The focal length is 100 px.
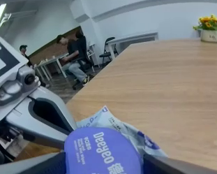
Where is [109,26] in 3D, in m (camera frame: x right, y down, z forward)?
(0.043, -1.601, 2.662)

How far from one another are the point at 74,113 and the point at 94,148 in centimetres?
14.7

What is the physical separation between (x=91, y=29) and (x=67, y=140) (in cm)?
317.4

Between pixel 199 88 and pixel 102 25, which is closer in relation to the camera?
pixel 199 88

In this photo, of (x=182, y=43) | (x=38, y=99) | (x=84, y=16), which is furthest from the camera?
(x=84, y=16)

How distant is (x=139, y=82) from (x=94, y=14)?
9.891 feet

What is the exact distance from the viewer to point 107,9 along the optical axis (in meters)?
2.38

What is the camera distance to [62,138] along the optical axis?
0.12 m

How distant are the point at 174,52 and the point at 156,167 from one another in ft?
1.70

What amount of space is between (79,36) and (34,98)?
219.1 cm

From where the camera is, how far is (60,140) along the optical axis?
0.388 ft

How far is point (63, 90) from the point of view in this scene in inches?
95.87

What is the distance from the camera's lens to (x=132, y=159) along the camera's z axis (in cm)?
8.0

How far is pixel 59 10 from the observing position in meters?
2.70

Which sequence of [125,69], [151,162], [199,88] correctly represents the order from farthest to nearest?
1. [125,69]
2. [199,88]
3. [151,162]

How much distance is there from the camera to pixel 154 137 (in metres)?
0.12

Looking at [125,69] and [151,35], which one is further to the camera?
[151,35]

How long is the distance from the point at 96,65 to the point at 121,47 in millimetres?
978

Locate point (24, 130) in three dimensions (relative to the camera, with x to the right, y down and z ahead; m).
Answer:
(-0.102, 0.050, 0.098)

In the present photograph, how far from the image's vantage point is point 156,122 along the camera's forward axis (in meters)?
0.15

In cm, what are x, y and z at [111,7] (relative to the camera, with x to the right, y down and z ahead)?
(7.7, -195.0, 233.5)

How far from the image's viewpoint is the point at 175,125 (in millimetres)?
131

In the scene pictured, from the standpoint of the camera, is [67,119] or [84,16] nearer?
[67,119]
